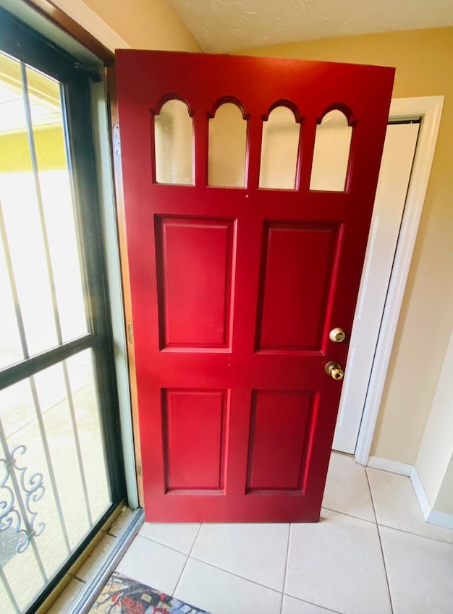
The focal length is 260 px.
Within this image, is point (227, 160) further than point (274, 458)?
No

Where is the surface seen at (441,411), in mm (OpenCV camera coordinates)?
(1160, 568, 1378)

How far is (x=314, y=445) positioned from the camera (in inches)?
47.4

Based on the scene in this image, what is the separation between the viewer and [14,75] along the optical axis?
0.73 metres

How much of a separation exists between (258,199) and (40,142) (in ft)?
2.37

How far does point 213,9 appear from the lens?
1066 millimetres

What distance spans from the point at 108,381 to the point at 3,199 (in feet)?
2.56

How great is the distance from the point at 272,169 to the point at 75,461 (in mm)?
1447

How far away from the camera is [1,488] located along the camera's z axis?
0.80 meters

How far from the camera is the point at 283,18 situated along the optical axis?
111cm

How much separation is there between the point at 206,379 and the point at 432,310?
4.12 ft

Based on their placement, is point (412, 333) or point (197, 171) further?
point (412, 333)

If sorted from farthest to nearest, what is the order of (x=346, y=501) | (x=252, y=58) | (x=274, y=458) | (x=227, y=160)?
(x=346, y=501) → (x=274, y=458) → (x=227, y=160) → (x=252, y=58)

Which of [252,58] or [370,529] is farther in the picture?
[370,529]

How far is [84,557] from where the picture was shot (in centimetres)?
114

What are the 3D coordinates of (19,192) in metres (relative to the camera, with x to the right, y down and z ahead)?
(-0.61, -0.34, 0.77)

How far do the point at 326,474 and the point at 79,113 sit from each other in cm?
181

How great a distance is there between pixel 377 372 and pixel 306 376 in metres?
0.69

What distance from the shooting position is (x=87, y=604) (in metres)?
0.99

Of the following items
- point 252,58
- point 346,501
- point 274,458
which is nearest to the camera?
point 252,58

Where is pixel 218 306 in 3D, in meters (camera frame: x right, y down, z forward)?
(-0.03, 0.00, 1.04)

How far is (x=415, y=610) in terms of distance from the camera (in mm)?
1011

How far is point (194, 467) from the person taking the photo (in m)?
1.24
